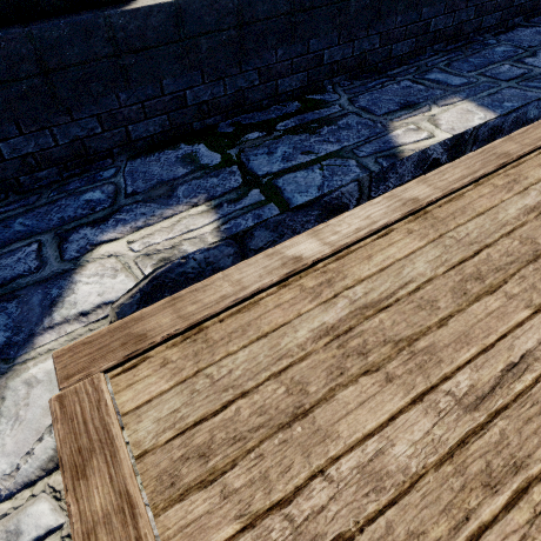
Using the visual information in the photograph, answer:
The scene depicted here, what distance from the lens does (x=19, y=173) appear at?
2680 millimetres

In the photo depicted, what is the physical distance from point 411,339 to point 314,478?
719mm

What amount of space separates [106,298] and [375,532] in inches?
59.5

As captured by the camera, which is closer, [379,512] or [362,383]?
[379,512]

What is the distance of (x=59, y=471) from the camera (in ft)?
4.54

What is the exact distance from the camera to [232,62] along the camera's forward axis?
309 centimetres

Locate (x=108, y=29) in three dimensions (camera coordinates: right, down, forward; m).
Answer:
(-1.15, -1.70, 2.43)

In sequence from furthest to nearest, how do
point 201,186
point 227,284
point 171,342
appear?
point 201,186 → point 227,284 → point 171,342

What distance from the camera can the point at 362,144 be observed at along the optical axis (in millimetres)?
2927

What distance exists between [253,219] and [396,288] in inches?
36.8

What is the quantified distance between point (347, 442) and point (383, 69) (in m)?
3.95

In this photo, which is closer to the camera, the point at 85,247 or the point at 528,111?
the point at 85,247

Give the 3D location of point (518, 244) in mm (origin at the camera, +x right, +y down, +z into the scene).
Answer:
(1299, -153, 2097)

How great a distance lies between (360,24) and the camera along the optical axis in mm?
3566

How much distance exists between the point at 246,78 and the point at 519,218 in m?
2.39

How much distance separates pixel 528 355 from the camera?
5.42 feet

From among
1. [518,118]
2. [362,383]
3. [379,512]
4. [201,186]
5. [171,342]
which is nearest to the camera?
[379,512]

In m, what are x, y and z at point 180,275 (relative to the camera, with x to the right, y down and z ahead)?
(-0.55, 0.02, 2.23)

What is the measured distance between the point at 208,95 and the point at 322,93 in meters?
1.22

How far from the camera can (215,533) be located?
49.6 inches

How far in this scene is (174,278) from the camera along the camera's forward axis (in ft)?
7.25

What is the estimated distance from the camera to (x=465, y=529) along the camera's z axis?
1264 millimetres

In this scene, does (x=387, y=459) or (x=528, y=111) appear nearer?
(x=387, y=459)
